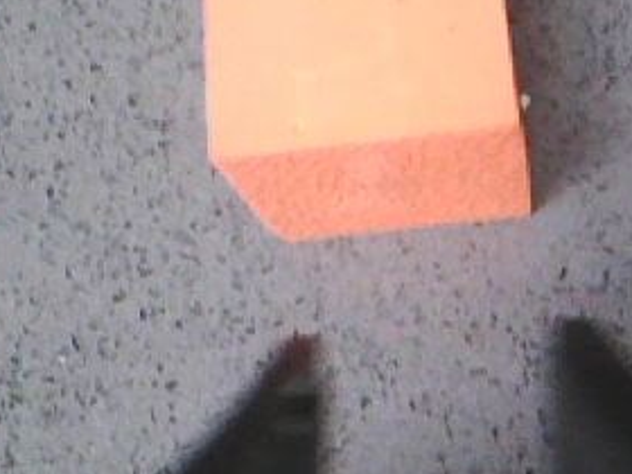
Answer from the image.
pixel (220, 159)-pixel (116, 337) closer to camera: pixel (220, 159)
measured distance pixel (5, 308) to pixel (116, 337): 1.1 in
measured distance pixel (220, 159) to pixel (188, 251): 2.5 in
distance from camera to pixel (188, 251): 10.6 in
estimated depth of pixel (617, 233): 9.8 in
